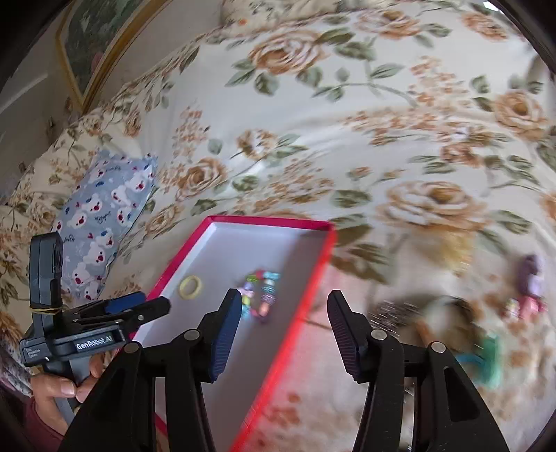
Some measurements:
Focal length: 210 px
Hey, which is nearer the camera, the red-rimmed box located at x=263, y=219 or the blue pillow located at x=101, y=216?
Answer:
red-rimmed box
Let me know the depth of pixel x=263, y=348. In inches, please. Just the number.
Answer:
7.3
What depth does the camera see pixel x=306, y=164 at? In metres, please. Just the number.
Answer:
0.408
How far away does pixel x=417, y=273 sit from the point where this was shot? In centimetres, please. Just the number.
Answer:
18.2
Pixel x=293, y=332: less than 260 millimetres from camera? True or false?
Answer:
true
